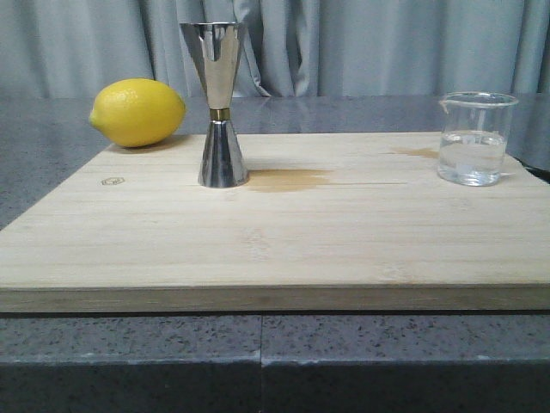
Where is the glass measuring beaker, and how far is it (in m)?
(472, 148), 0.300 m
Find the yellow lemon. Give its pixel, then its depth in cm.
(131, 113), 37.7 cm
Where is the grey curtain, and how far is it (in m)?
(285, 48), 0.739 m
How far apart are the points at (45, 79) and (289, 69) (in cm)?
44.0
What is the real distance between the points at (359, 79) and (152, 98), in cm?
49.7
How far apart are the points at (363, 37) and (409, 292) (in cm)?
66.4
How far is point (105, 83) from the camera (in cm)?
75.0
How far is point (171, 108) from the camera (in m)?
0.401
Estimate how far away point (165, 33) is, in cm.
71.8
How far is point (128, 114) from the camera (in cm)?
37.7
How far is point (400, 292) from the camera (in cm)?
20.3
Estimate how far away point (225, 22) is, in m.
0.694
